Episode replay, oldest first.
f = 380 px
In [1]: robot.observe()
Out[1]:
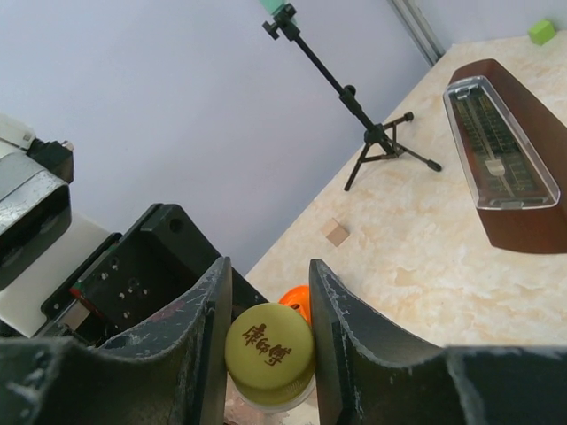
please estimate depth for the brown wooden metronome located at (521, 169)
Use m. 0.346
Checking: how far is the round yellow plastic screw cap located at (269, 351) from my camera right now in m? 0.117
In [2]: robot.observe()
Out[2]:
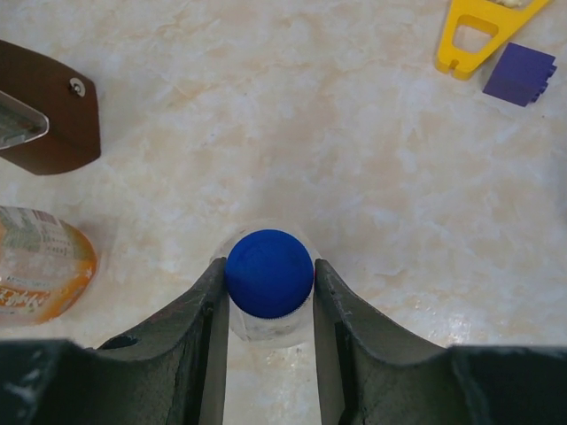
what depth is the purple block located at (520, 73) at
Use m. 0.311
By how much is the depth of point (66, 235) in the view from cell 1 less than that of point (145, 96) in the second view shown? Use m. 0.255
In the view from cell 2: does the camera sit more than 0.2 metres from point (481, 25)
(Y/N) Y.
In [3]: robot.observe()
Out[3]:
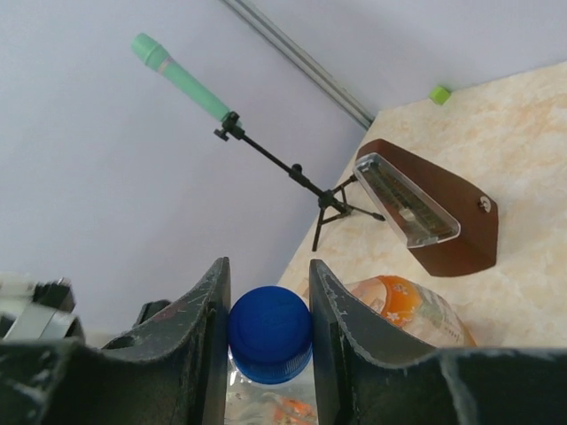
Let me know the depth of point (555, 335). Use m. 0.364
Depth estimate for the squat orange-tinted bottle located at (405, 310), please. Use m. 0.359
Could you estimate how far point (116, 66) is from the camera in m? 0.764
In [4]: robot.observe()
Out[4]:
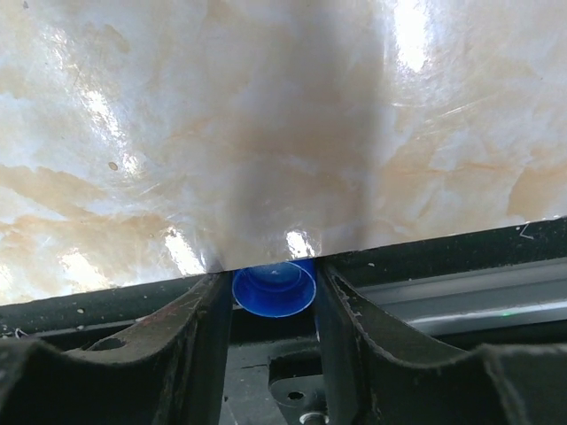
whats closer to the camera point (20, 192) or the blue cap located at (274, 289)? point (20, 192)
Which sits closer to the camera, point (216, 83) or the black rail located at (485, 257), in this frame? point (216, 83)
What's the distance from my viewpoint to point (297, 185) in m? 0.105
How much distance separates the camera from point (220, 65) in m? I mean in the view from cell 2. 0.418
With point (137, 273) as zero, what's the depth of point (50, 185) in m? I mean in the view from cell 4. -0.021
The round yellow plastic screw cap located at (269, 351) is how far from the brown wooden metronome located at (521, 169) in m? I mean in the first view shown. 0.329
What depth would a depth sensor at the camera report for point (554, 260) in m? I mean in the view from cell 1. 0.380
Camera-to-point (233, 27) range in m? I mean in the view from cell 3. 0.850
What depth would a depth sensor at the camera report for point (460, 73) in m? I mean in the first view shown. 0.339
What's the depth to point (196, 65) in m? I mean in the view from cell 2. 0.425
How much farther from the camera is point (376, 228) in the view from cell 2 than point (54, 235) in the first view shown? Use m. 0.180
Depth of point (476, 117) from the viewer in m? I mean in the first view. 0.336
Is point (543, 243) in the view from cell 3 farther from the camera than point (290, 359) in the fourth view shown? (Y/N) Y.
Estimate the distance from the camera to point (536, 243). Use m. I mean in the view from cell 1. 0.386
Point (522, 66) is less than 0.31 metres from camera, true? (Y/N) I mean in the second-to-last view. N.
